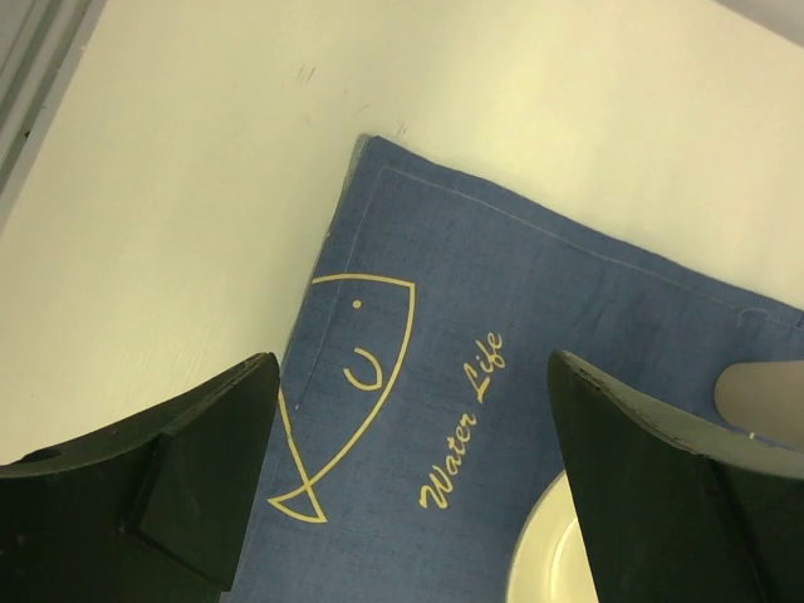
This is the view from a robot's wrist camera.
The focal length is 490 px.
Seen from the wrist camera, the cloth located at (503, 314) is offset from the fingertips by 0.079 m to the right.
